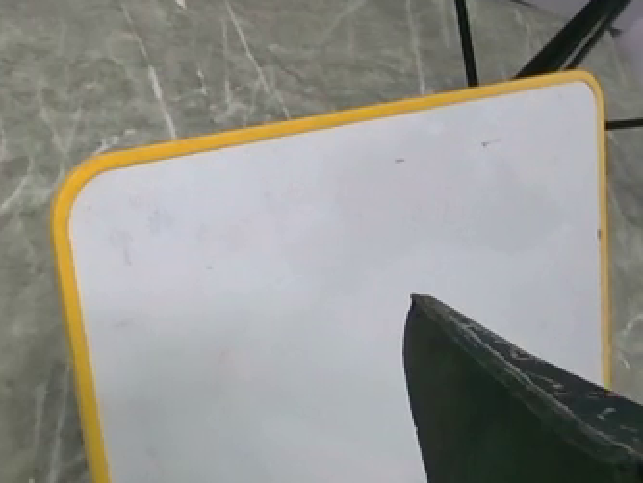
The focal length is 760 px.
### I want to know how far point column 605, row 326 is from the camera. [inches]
Roughly 20 in from the viewpoint.

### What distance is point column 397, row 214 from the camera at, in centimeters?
37 cm from the camera.

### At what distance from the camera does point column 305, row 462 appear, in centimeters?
Roughly 35 cm from the viewpoint.

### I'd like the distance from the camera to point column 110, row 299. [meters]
Estimated at 0.27 m.

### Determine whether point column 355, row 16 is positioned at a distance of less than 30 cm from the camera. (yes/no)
No

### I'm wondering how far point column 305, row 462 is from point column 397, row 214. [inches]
It comes to 5 in.

